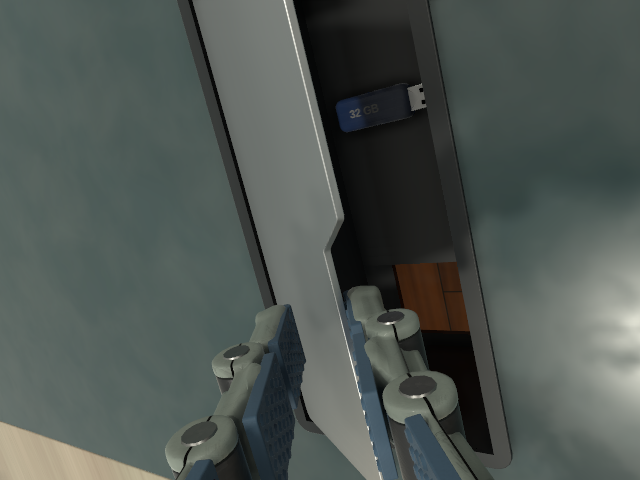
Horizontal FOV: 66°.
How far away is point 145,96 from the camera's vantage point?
24.8 cm

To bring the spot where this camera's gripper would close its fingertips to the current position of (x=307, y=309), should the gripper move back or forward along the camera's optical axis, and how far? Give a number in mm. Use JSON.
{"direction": "forward", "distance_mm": 34}

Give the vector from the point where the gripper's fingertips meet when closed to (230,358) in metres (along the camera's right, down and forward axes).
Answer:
(-0.028, -0.002, -0.021)

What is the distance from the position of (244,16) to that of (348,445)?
17.1 cm

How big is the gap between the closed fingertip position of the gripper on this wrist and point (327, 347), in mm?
26

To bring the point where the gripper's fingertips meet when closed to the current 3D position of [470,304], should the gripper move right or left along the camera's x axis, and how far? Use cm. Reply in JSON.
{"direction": "right", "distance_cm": 5.5}

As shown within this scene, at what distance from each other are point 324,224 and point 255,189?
2.62 inches

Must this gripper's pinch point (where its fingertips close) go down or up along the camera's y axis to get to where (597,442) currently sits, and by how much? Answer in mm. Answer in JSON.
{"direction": "down", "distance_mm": 35}

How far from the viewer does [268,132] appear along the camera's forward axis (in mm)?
177

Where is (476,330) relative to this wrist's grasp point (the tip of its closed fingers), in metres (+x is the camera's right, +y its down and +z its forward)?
(0.058, -0.003, 0.019)

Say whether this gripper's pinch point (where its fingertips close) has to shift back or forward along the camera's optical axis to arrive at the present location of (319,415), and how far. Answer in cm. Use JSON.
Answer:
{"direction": "forward", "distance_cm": 6.8}

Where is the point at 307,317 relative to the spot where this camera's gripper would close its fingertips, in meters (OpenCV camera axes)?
(-0.006, -0.005, 0.037)

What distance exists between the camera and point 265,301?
244 mm

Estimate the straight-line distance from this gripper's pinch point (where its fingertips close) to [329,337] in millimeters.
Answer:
20

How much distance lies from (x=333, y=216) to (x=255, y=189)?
7.4cm

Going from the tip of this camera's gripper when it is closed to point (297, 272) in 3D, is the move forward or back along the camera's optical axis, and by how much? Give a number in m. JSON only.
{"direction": "forward", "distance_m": 0.031}

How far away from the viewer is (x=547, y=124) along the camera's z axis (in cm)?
15.2

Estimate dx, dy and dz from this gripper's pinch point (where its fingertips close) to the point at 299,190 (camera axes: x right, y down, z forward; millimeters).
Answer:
(-8, -54, 1)

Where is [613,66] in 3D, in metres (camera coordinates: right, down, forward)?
(0.083, -0.049, 0.138)

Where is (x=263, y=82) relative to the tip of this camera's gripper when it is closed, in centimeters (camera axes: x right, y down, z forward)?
(-2.0, -9.1, 0.0)
